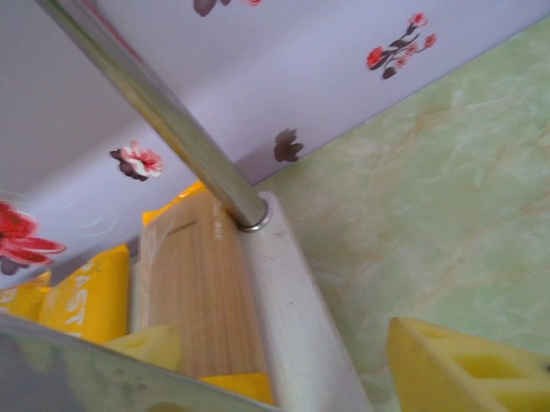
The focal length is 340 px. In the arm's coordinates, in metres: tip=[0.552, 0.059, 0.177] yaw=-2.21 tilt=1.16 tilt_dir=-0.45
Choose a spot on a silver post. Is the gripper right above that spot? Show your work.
Silver post: pixel (119, 63)
Going straight down, the gripper lands at: (363, 395)
Offset right in the image: about -0.059 m
Offset up in the image: about 0.118 m
Image right, in the arm's axes = (cos(yaw), sin(yaw)) = (cos(-2.21), sin(-2.21)) = (-0.597, -0.803)
Image up, in the arm's axes = (-sin(yaw), cos(yaw)) = (0.803, -0.597)
Move = offset right * image right + offset up * image up = -0.059 * (-0.597, -0.803) + 0.118 * (0.803, -0.597) = (0.130, -0.023) m
Target = tip + move = (0.552, 0.059) + (0.130, -0.023) = (0.682, 0.036) m
Length of the move = sqrt(0.130^2 + (-0.023)^2) = 0.132 m
Lined up (within 0.02 m)? 0.132 >= 0.02, so no
